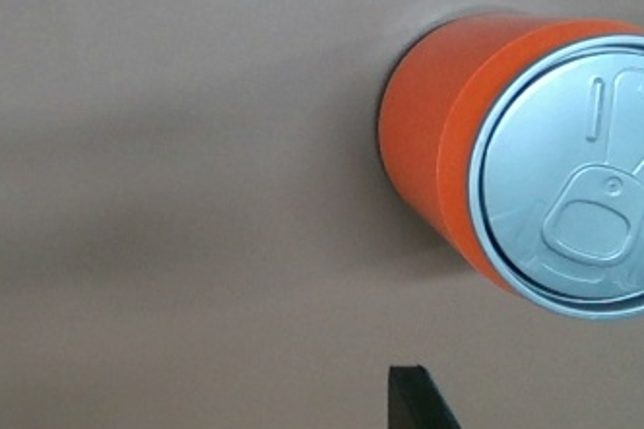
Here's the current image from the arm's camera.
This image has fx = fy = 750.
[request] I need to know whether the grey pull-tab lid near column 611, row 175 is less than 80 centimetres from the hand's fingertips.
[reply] Yes.
